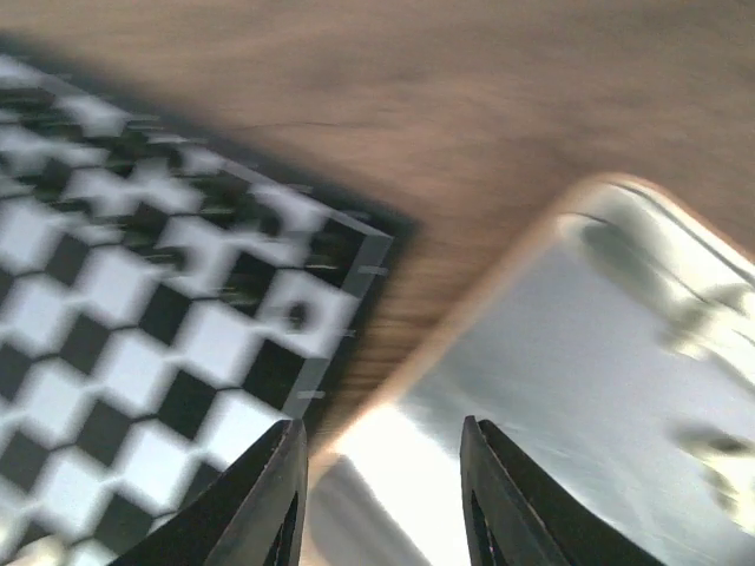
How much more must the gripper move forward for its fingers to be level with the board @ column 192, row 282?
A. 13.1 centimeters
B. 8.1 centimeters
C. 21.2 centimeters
A.
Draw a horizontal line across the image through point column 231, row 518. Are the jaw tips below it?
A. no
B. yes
A.
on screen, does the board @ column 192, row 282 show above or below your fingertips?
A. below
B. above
B.
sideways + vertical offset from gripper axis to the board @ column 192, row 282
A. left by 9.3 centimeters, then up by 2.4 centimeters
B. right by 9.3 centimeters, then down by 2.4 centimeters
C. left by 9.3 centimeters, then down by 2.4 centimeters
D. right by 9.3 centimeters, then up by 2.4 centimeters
C.
